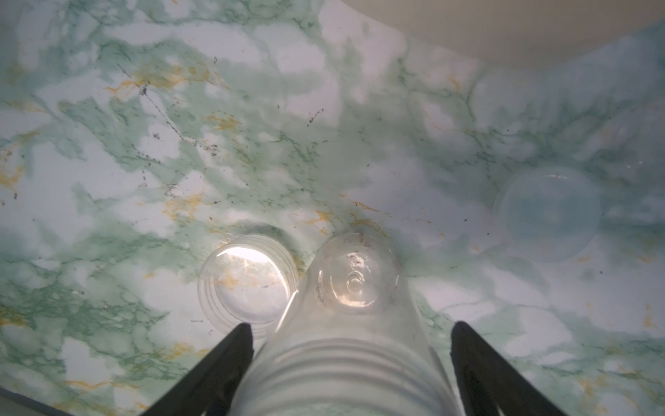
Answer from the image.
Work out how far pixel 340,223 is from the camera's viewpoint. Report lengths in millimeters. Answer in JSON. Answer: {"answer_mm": 165}
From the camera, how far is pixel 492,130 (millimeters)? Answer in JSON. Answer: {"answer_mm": 154}
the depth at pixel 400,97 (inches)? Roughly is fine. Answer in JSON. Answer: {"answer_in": 6}
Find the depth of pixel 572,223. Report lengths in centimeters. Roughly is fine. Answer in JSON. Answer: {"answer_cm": 15}
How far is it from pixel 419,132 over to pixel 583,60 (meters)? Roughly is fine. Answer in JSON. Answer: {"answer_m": 0.11}
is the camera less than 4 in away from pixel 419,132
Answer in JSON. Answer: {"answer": false}
